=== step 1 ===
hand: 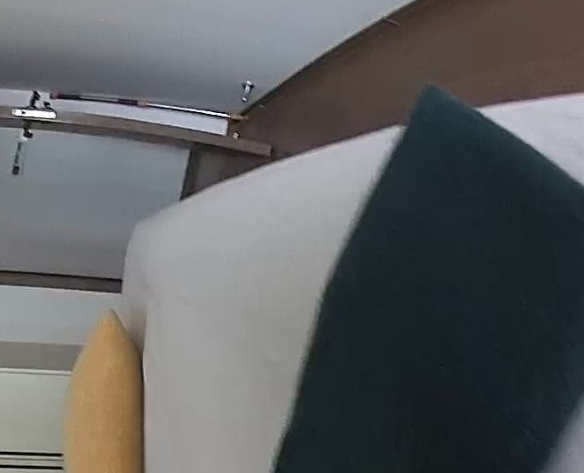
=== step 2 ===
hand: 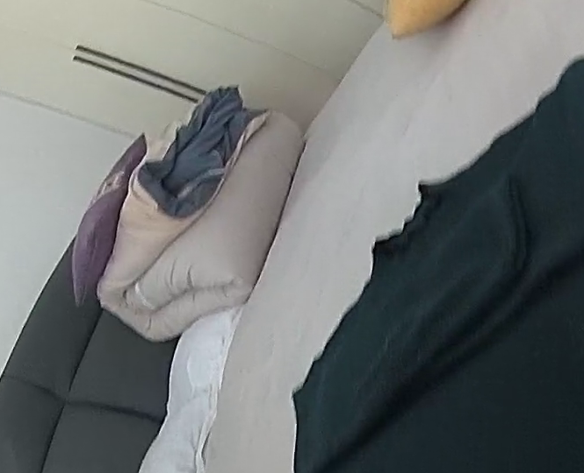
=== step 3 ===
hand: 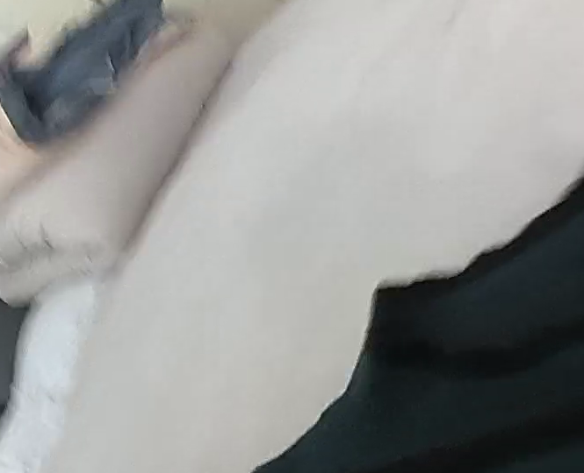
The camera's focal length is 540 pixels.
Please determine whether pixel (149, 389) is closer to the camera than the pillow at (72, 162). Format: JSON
{"estimate": true}
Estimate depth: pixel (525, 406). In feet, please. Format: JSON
{"estimate_ft": 0.4}
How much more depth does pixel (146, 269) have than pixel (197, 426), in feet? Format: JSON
{"estimate_ft": 1.3}
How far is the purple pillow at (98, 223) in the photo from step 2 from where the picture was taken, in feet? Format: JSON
{"estimate_ft": 4.8}
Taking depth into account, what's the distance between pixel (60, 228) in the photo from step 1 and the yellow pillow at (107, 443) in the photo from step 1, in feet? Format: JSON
{"estimate_ft": 10.8}
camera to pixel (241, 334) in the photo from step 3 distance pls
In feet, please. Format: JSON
{"estimate_ft": 1.1}
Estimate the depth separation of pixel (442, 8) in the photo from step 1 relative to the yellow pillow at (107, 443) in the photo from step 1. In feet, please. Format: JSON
{"estimate_ft": 3.0}
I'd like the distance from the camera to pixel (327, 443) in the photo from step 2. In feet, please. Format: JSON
{"estimate_ft": 1.6}
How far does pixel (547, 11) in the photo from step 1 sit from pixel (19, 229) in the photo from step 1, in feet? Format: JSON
{"estimate_ft": 11.6}
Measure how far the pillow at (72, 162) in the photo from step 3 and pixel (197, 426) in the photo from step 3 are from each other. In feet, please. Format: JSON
{"estimate_ft": 2.5}
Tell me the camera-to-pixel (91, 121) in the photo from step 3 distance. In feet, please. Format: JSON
{"estimate_ft": 3.1}
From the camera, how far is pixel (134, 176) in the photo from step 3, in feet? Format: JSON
{"estimate_ft": 3.2}
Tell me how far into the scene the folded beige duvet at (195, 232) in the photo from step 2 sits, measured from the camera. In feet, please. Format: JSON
{"estimate_ft": 4.7}
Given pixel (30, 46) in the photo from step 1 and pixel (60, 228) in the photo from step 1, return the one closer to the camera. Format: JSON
{"estimate": "pixel (30, 46) in the photo from step 1"}
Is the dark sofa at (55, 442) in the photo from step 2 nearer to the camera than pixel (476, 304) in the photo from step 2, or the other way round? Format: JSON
{"estimate": "pixel (476, 304) in the photo from step 2"}
